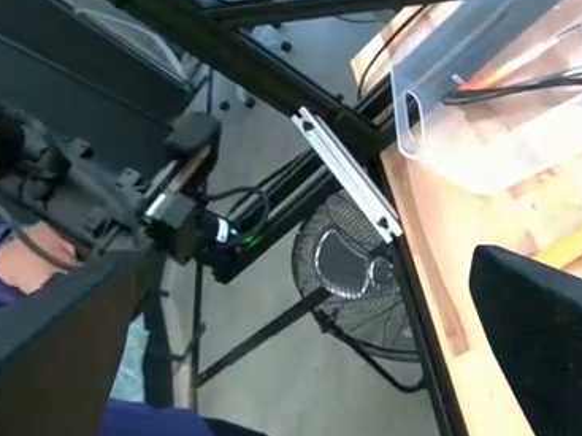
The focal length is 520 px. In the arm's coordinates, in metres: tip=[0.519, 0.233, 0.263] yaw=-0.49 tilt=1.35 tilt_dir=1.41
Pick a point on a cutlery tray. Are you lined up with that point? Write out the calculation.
Cutlery tray: at (554, 51)
Spot straight below the gripper: right of the picture
Offset right in the picture: about 0.032 m (measured parallel to the ground, though from here the point appears left of the landing spot)
Offset up in the picture: about 0.314 m
Picture right, in the arm's axes = (cos(yaw), sin(yaw)) = (cos(-0.49), sin(-0.49)) = (0.882, -0.471)
Picture up, in the arm's axes = (-sin(yaw), cos(yaw)) = (0.471, 0.882)
Move = offset right * picture right + offset up * picture up = 0.032 * (0.882, -0.471) + 0.314 * (0.471, 0.882) = (0.176, 0.262) m
New position = tip + move = (0.519, 0.233) + (0.176, 0.262) = (0.695, 0.495) m
Distance to move = sqrt(0.176^2 + 0.262^2) = 0.316 m
Lined up (within 0.02 m)? 0.316 >= 0.02, so no
